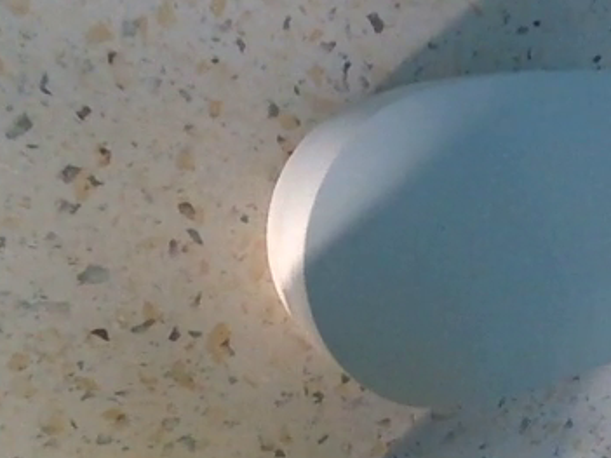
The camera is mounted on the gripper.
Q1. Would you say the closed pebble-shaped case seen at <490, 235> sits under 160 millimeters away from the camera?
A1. yep

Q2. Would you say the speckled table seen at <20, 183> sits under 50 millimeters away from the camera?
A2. nope

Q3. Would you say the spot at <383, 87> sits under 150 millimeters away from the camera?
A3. yep

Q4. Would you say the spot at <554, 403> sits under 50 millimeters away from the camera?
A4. nope

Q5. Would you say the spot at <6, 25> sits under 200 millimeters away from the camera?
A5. yep

